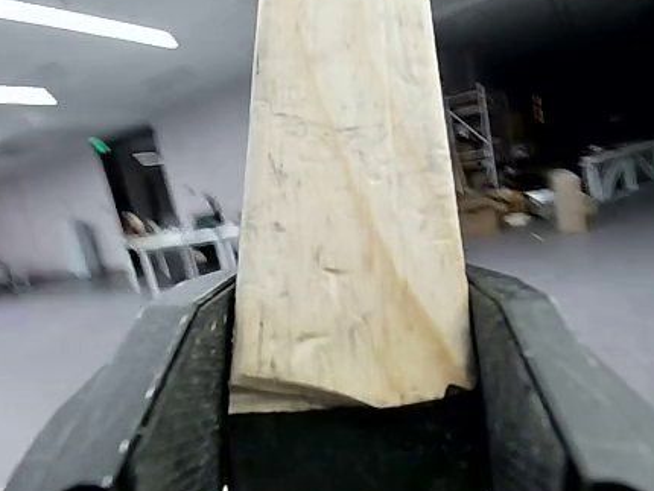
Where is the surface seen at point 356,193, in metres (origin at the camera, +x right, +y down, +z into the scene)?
(0.005, -0.009, 0.084)

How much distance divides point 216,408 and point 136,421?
2.0 cm

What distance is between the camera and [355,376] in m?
0.07

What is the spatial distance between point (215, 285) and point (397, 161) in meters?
0.04

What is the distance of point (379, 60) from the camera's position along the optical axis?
0.300ft

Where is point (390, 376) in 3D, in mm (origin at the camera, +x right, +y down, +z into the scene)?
(10, 21, 74)

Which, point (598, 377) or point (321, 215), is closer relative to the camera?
point (598, 377)

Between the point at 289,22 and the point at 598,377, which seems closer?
the point at 598,377

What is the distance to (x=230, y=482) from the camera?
0.07 metres

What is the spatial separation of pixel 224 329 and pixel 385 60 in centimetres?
6.0

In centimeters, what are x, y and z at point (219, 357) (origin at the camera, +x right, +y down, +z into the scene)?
(-1.7, 1.8, 7.5)

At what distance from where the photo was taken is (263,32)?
0.09 m

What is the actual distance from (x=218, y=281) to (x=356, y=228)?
2.6 centimetres

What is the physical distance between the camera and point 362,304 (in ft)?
0.25

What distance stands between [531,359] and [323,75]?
0.06m

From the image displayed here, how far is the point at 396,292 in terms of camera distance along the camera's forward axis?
0.255 feet

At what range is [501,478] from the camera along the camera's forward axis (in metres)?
0.07

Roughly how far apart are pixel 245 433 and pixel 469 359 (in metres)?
0.04

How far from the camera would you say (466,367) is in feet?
0.24

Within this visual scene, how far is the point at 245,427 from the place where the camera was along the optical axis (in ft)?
0.25

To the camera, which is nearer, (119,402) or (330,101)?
(119,402)
